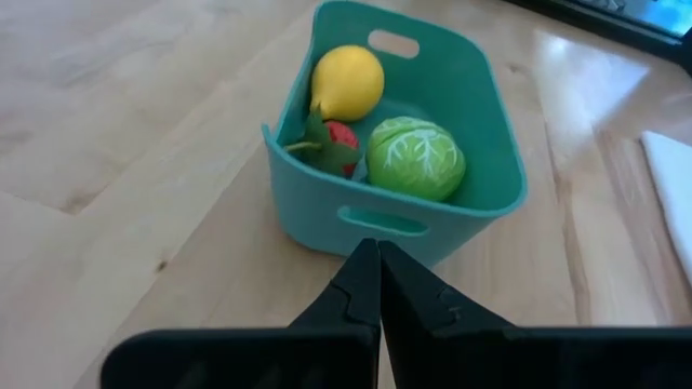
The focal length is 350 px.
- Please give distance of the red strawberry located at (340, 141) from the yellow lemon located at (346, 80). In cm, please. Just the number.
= 4.7
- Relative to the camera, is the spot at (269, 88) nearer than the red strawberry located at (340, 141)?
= No
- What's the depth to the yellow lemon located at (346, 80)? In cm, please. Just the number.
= 19.8
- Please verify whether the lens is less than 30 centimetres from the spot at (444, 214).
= Yes
